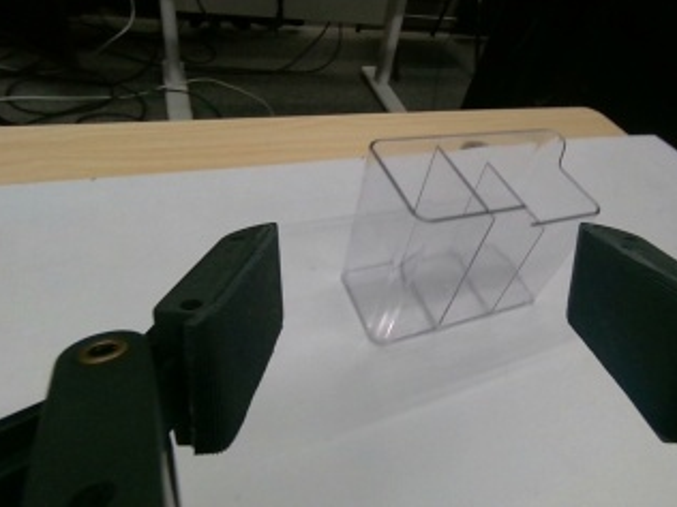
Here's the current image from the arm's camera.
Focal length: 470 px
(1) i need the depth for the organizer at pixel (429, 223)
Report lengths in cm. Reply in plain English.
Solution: The depth of the organizer at pixel (429, 223) is 20 cm.
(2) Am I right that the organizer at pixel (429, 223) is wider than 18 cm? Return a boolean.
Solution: false
